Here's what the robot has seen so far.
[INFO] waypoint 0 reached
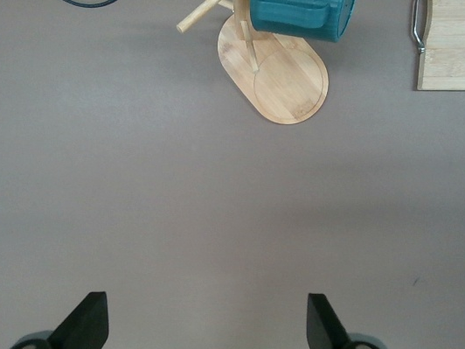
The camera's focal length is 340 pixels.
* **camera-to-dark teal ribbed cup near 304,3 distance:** 34.6 cm.
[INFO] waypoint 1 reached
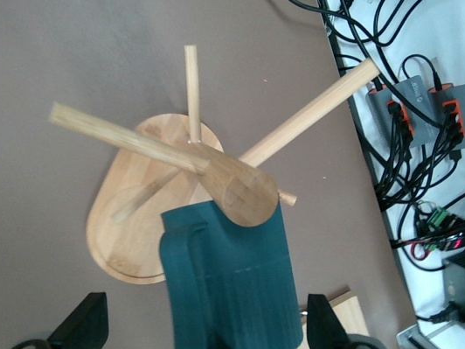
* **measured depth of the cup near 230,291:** 18.3 cm.
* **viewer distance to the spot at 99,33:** 37.3 cm.
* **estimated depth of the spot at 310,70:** 44.0 cm.
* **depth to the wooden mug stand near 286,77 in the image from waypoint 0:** 59.3 cm.
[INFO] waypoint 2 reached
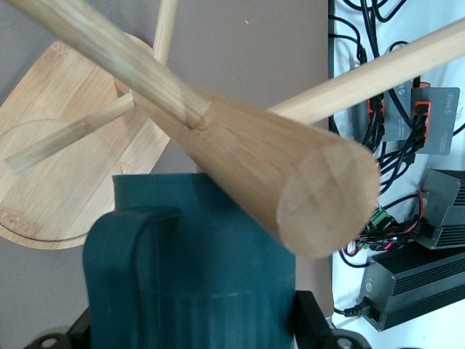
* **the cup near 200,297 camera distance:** 11.0 cm.
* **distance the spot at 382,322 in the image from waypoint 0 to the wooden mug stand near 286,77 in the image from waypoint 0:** 51.2 cm.
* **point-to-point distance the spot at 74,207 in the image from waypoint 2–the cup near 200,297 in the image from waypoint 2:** 25.5 cm.
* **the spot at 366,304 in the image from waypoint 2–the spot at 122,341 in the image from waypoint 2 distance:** 57.4 cm.
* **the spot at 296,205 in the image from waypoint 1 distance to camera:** 46.8 cm.
